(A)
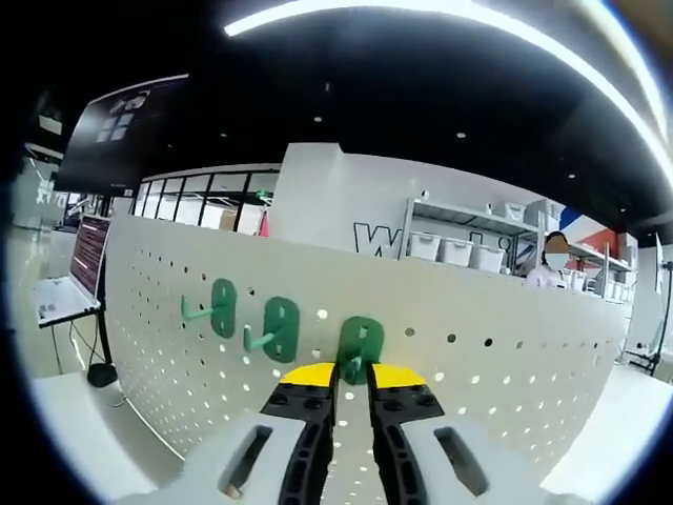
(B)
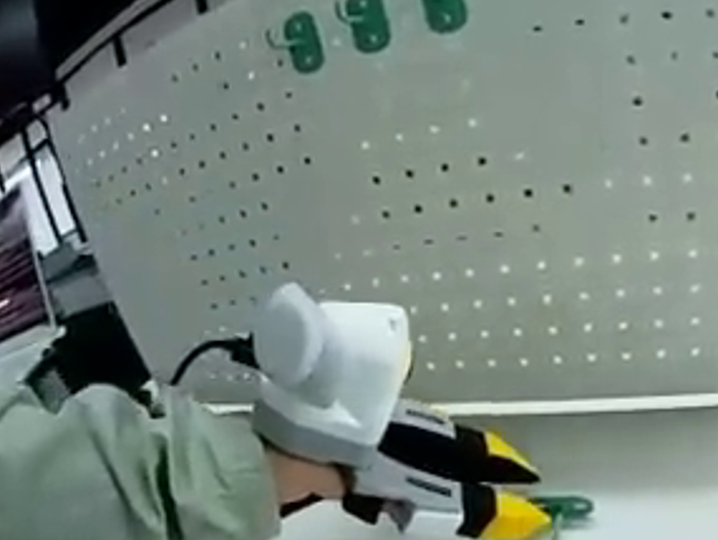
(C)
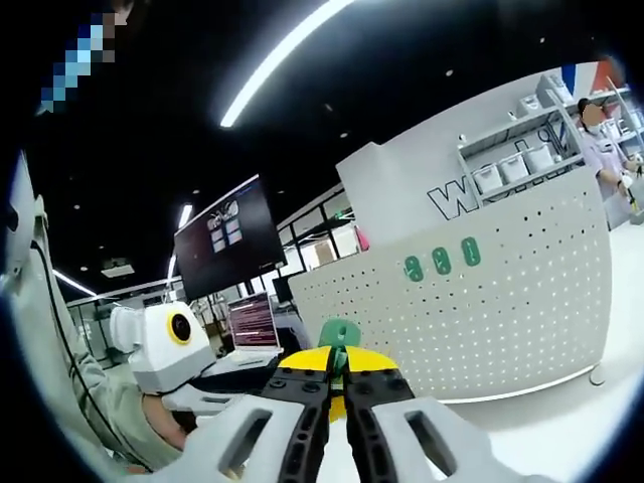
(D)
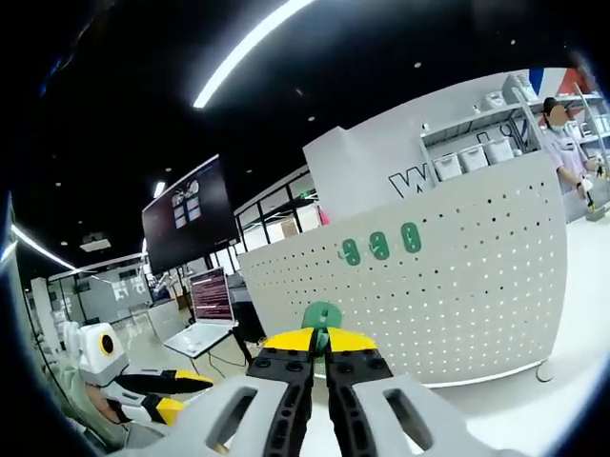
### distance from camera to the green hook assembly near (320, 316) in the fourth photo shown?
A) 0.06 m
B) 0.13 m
B

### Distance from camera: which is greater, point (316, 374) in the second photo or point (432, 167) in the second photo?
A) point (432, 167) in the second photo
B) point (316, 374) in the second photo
A

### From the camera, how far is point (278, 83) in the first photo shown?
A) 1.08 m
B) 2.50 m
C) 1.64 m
C

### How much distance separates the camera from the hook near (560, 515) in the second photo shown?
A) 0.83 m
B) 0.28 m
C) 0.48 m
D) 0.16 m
B

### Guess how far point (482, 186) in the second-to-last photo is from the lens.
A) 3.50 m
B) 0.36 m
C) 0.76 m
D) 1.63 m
D

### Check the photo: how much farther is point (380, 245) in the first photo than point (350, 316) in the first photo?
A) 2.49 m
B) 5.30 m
A

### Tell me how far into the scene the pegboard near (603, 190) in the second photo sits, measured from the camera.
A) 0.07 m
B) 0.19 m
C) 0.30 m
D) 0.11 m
C

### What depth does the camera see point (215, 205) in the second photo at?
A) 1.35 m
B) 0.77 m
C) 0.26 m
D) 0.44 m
D

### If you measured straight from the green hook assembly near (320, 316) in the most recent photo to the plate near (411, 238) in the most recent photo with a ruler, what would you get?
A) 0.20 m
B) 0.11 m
A

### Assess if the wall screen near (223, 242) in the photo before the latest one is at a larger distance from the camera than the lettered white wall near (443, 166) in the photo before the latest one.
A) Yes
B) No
B

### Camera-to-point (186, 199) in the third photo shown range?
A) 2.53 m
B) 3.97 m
A

